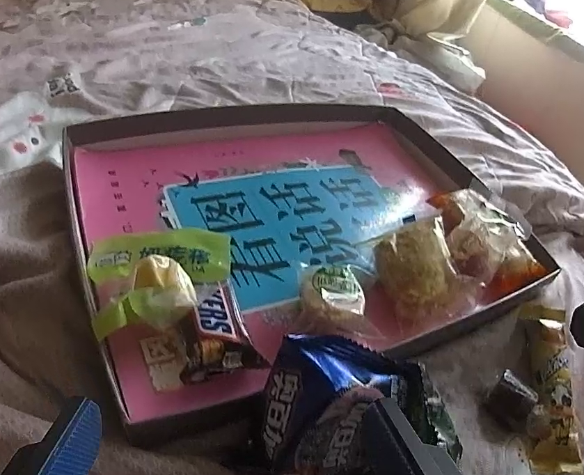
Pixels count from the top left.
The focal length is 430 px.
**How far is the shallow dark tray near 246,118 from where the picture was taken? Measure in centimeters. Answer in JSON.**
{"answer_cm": 34.6}

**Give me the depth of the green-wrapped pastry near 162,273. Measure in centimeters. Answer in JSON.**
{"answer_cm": 17.8}

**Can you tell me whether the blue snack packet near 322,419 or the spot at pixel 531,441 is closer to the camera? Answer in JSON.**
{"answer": "blue snack packet near 322,419"}

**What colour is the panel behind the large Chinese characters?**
Light blue

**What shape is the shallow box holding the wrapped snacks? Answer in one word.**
Rectangular

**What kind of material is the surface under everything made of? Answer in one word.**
Fabric

